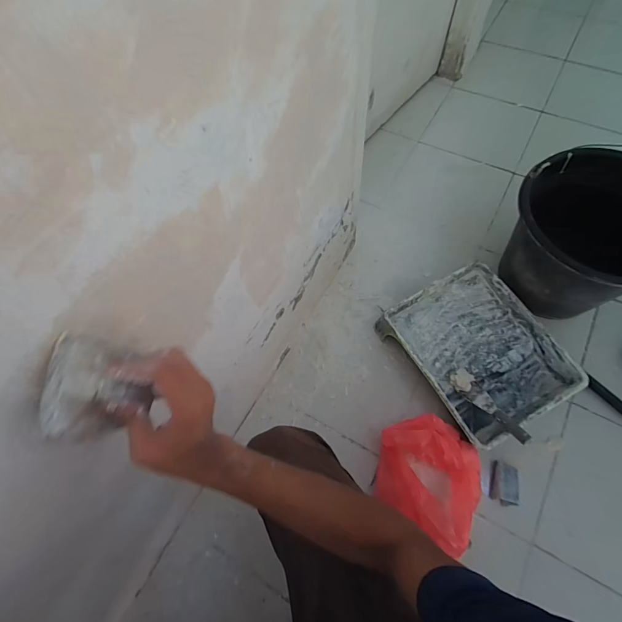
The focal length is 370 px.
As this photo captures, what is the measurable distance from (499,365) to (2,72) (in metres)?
0.89

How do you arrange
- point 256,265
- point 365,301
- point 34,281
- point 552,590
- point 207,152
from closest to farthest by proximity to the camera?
point 34,281, point 207,152, point 256,265, point 552,590, point 365,301

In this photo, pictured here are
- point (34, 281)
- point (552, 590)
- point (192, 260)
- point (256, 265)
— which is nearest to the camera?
point (34, 281)

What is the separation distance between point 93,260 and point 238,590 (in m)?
0.69

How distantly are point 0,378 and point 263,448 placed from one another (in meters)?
0.39

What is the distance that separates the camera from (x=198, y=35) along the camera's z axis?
0.28m

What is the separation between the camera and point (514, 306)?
0.83 meters

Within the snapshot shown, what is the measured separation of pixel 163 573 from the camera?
69.9cm

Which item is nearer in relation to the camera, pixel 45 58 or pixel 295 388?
pixel 45 58

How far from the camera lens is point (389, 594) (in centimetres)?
42.0

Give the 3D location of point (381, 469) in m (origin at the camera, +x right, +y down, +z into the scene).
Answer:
(0.139, 0.312, 0.726)

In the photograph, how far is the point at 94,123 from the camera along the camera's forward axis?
9.55 inches

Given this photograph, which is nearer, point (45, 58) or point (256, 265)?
point (45, 58)

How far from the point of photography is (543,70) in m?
1.31

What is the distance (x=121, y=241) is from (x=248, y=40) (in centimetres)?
21.3

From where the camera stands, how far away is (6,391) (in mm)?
272

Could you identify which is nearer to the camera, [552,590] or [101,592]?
[101,592]

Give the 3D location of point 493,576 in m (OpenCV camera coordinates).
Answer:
(0.335, 0.488, 0.680)

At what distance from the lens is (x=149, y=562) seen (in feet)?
2.26

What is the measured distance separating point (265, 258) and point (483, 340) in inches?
21.65

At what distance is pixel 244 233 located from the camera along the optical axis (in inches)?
18.73

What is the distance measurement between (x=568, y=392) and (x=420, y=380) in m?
0.29

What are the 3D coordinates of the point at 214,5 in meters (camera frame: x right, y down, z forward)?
(-0.074, -0.236, 0.285)
